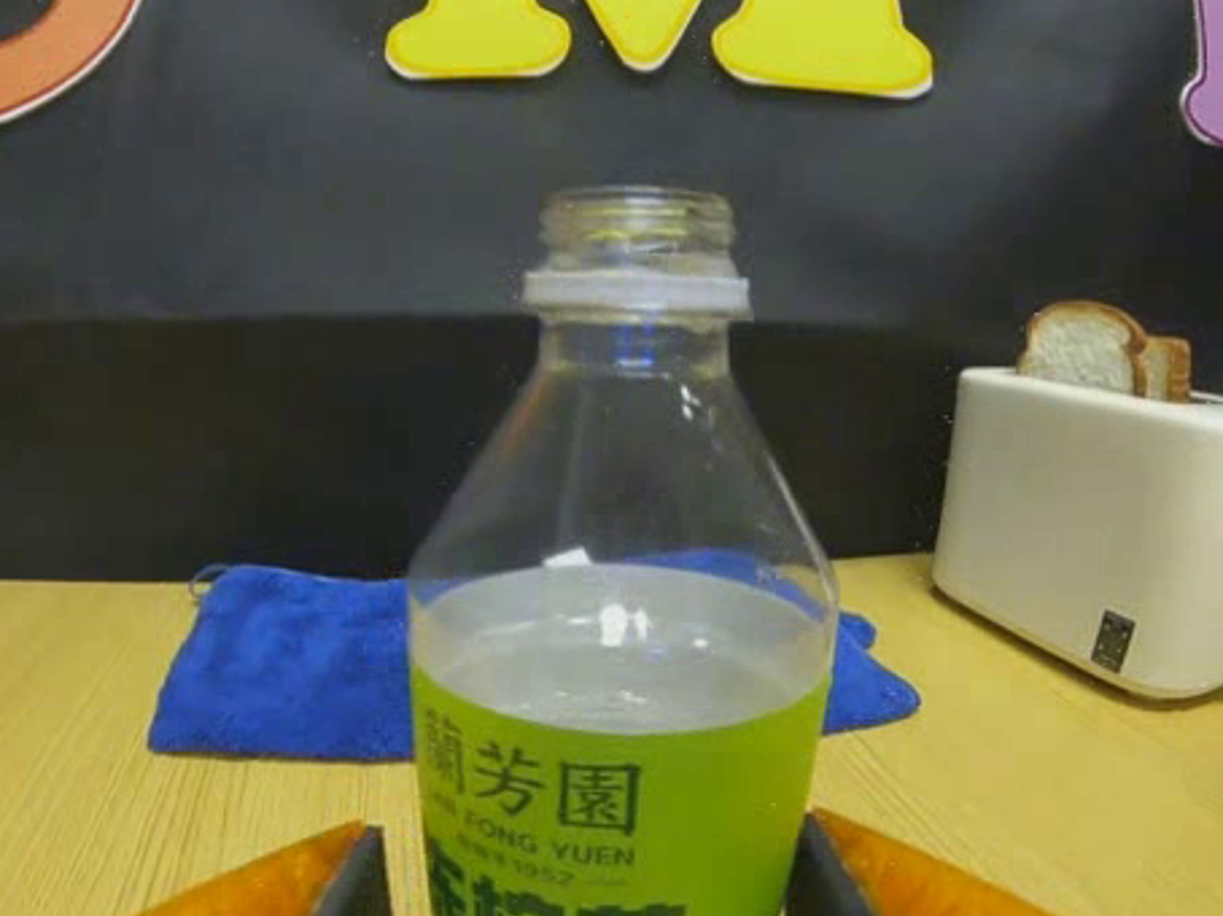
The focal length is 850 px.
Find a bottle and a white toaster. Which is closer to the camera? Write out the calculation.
Bottle: pixel (623, 575), depth ≈ 10.3 cm
White toaster: pixel (1127, 502), depth ≈ 34.0 cm
Depths: 10.3 < 34.0
Closer: bottle
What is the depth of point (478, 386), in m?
0.46
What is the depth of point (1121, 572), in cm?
34.2
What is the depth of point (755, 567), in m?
0.11
